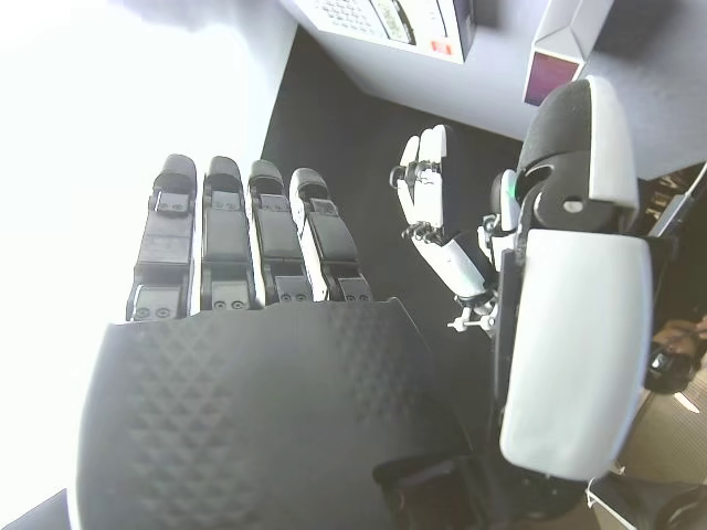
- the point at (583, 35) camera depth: 25.6 centimeters.
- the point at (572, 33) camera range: 25.7 centimeters.
